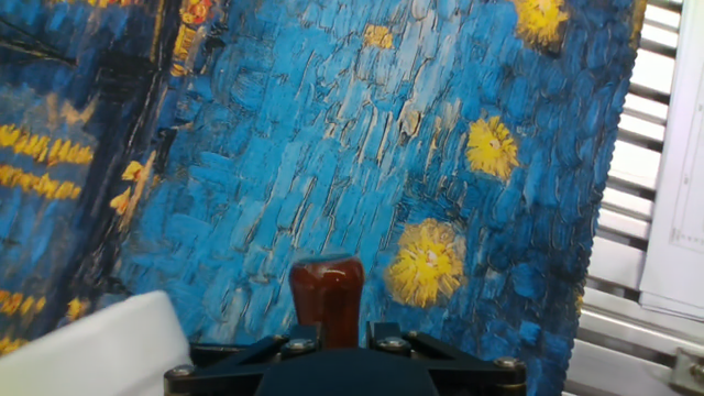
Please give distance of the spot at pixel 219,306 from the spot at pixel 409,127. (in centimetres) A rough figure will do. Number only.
20
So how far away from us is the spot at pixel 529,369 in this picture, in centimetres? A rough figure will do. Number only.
37
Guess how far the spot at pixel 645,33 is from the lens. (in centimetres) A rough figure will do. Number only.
41
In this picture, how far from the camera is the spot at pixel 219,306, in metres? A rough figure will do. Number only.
0.37
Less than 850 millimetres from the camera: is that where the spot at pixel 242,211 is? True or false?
true
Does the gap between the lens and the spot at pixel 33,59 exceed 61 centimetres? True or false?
false
